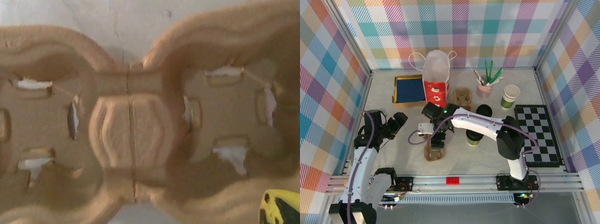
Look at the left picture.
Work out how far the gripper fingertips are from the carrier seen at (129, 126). 6.0cm.
